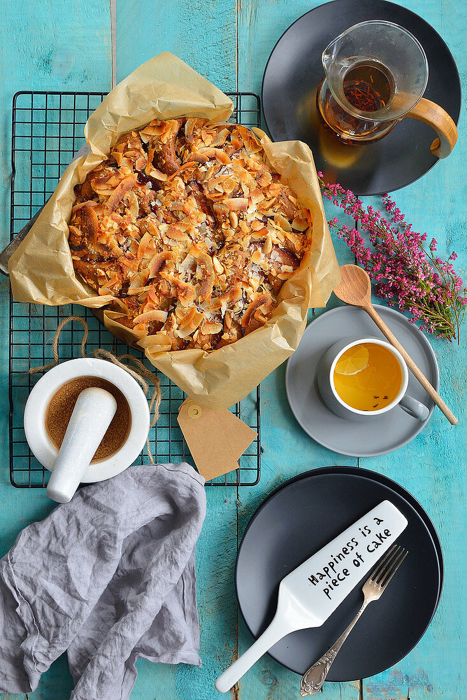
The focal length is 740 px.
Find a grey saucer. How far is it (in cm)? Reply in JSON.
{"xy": [340, 427], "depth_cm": 76.1}
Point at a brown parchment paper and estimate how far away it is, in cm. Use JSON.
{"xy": [62, 282], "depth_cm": 64.7}
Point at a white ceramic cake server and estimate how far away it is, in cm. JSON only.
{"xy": [322, 583], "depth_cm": 73.7}
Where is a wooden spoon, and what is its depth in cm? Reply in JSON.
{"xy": [362, 300], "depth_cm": 74.5}
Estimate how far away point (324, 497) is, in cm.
75.2
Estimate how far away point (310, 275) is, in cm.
65.7
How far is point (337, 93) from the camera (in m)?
0.707
